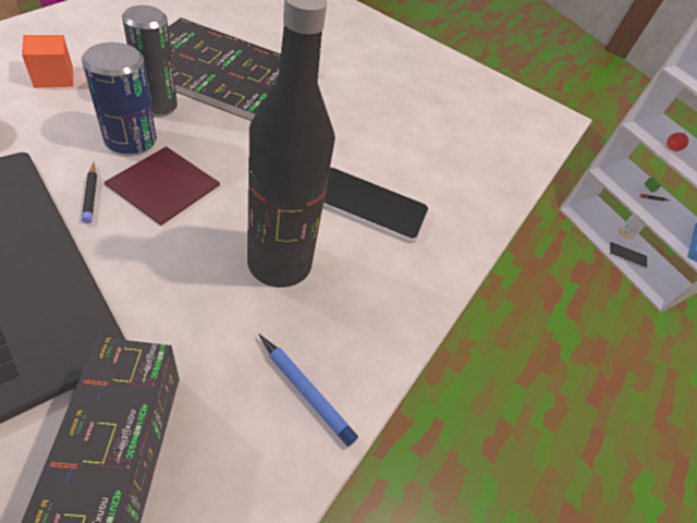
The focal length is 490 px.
Q1. What is the distance between the camera and the phone at (375, 206)? [inches]
A1. around 25.5 in

Q2. How far from the camera would you say the surface at (227, 55) is? [inches]
A2. around 31.2 in

Q3. how about the surface at (206, 272), is it farther than 10 in from the camera
(yes/no)
A3. yes

Q4. What's the distance from my viewpoint to the book at (221, 68)? [inches]
A4. around 30.3 in

Q5. Is the surface at (222, 97) nearer the camera than the marker at (310, 393) is? (yes/no)
A5. no

